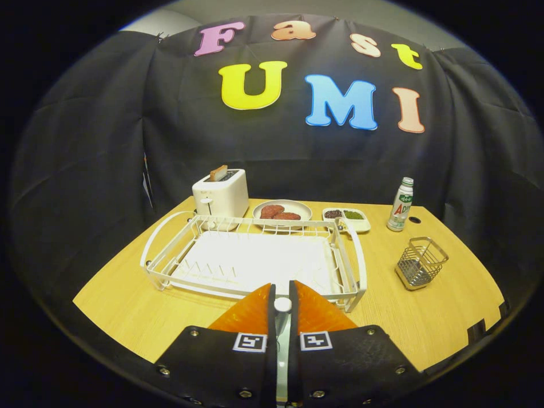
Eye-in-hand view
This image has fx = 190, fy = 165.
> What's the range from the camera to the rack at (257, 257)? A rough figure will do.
45 cm
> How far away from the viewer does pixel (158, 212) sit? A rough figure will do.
94 cm
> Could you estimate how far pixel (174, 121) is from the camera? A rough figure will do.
76 cm
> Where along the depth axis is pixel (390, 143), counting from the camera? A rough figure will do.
76 cm
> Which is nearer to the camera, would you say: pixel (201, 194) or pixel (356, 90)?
Pixel (201, 194)
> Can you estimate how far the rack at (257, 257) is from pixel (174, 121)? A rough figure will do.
84 cm
